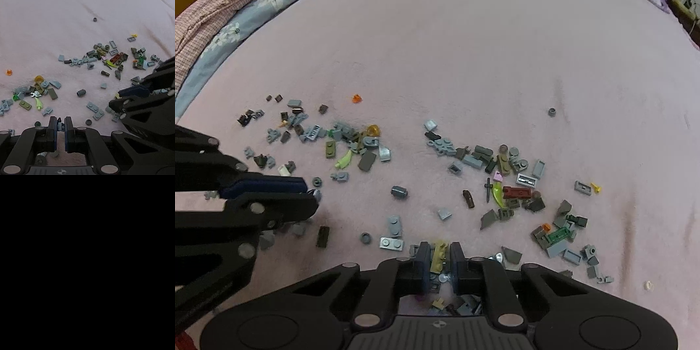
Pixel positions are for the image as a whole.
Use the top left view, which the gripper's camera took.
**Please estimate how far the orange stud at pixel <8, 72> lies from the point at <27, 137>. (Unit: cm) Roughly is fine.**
around 17 centimeters

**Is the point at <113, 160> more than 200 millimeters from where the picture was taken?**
nope

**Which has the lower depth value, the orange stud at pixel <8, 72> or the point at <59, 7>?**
the orange stud at pixel <8, 72>

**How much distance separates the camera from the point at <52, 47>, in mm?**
around 261 millimeters

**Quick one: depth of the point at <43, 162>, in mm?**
around 179 millimeters

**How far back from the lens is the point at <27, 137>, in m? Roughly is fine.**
around 0.09 meters

